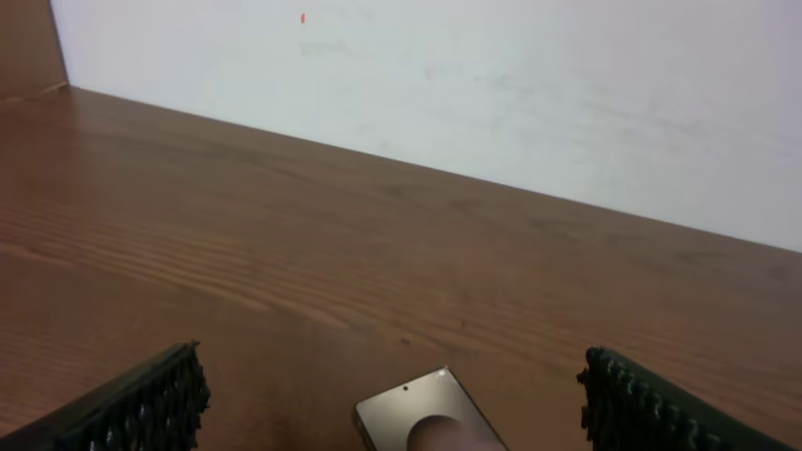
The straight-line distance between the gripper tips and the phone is 18.4 cm.
